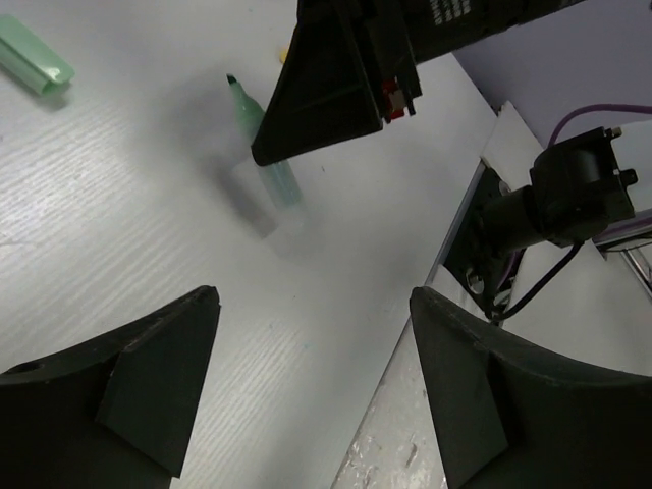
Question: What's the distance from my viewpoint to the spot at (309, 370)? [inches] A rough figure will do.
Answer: around 10 inches

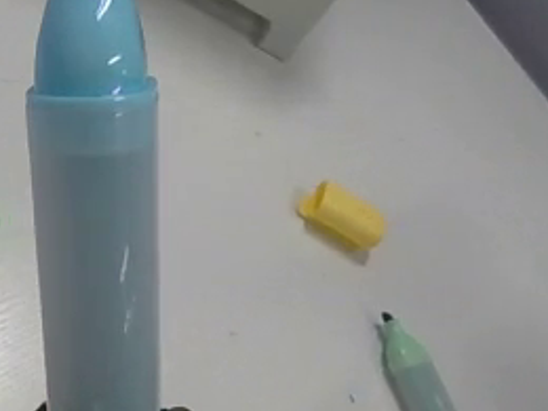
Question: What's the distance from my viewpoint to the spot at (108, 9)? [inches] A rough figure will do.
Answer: around 4 inches

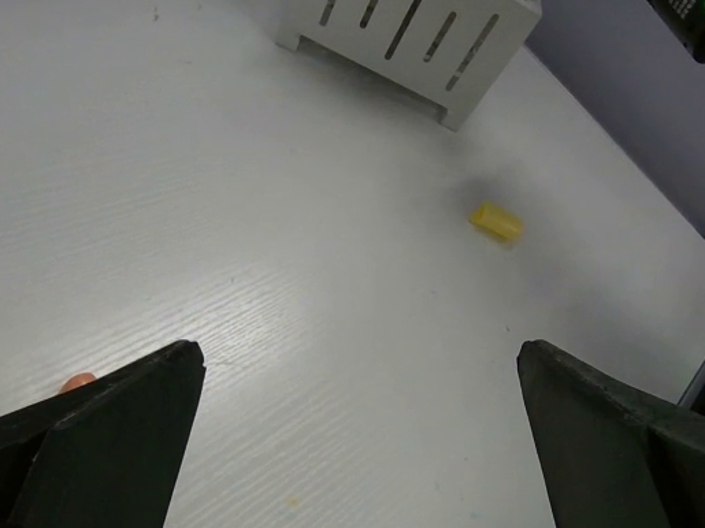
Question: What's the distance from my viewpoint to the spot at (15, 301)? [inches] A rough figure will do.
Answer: around 11 inches

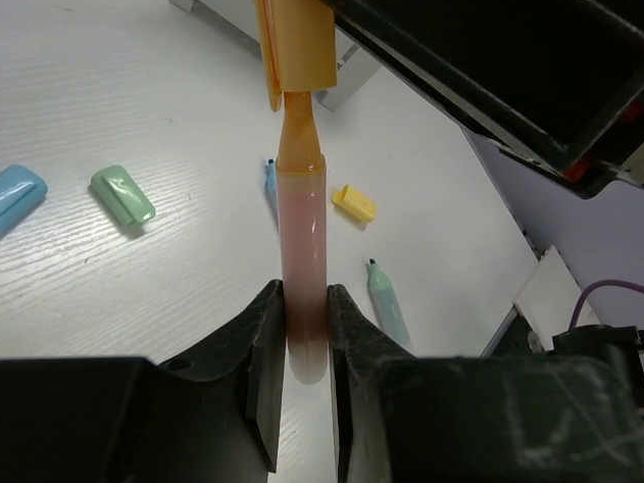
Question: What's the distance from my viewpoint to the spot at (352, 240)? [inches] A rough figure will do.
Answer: around 15 inches

